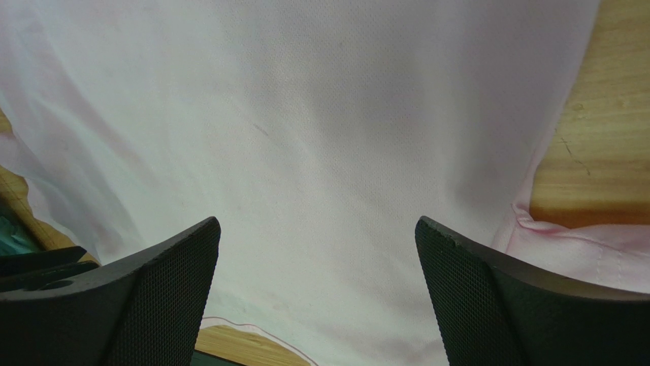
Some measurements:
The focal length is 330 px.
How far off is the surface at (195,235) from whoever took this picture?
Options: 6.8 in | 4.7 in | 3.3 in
4.7 in
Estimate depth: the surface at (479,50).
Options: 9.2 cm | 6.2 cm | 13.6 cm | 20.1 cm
13.6 cm
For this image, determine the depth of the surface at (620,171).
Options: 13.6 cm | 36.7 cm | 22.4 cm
13.6 cm
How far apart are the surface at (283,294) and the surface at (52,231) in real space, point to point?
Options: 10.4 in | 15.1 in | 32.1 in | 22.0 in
15.1 in
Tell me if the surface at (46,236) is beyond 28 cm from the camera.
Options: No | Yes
Yes
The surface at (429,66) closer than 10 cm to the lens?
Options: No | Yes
No
